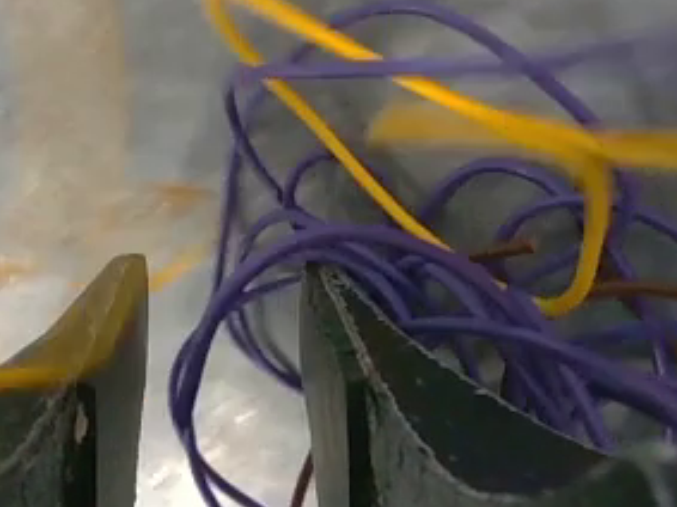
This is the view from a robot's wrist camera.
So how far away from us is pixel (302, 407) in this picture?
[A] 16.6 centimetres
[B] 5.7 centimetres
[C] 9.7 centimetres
[A] 16.6 centimetres
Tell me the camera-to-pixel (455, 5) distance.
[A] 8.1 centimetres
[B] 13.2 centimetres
[B] 13.2 centimetres
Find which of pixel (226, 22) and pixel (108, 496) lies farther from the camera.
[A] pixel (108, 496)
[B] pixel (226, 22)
[B] pixel (226, 22)
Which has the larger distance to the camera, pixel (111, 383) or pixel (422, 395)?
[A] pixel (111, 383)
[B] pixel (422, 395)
[A] pixel (111, 383)
